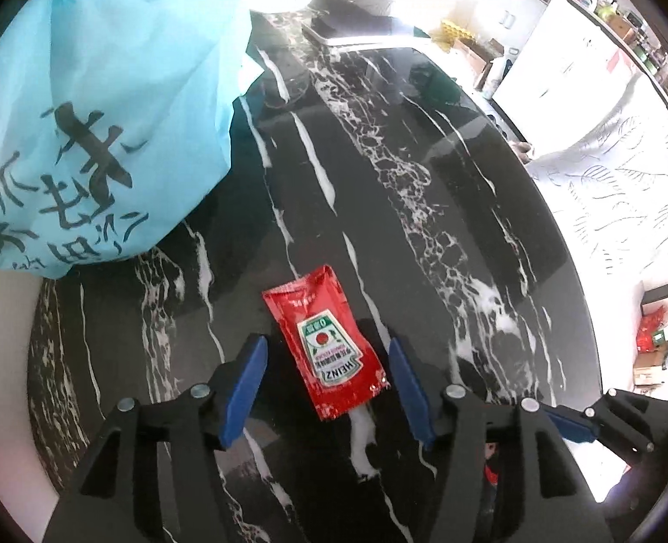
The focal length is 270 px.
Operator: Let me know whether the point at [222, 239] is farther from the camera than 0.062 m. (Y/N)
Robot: Y
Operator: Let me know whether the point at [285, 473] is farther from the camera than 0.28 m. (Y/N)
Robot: N
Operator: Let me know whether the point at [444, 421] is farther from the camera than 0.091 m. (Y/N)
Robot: N
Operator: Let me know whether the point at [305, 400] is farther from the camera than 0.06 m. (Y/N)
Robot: Y
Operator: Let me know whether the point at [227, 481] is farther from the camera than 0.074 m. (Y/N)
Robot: Y
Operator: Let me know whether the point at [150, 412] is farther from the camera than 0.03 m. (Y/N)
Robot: Y
